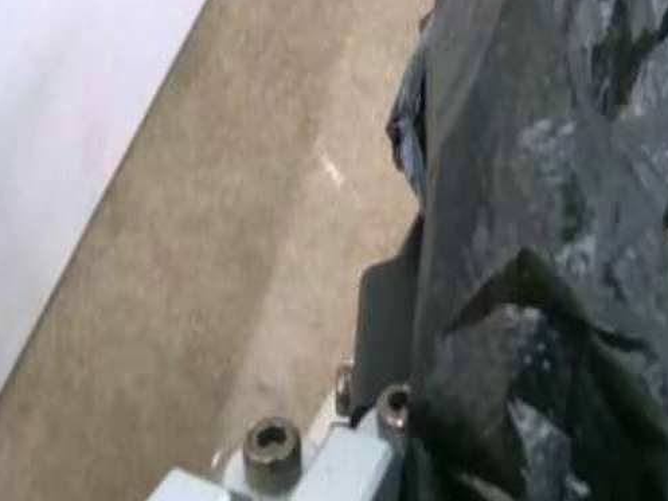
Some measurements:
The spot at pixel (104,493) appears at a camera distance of 44.9 centimetres.
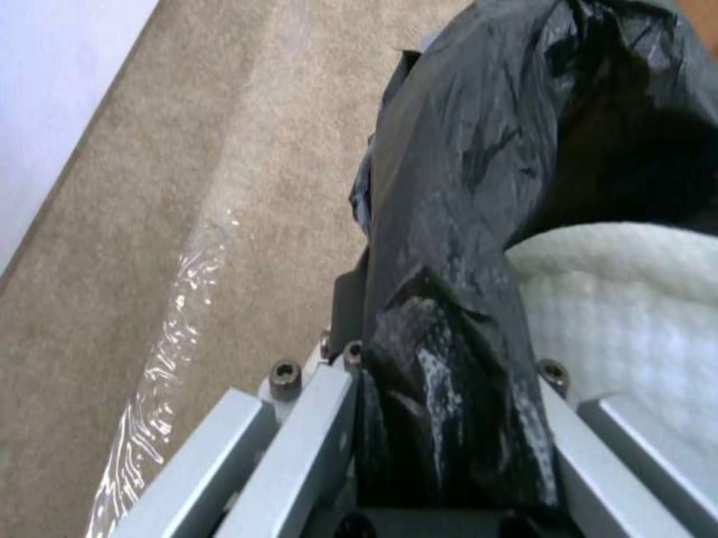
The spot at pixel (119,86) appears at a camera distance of 46.0 centimetres.
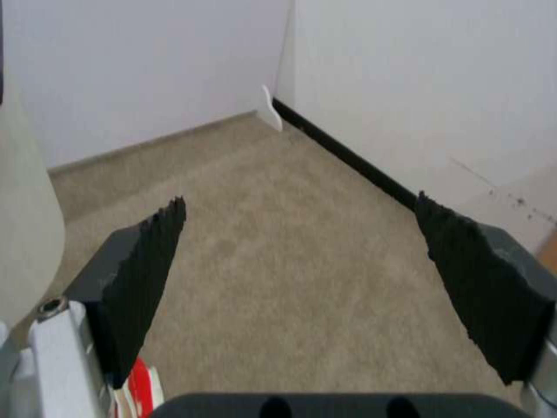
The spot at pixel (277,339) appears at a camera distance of 57.2 centimetres.
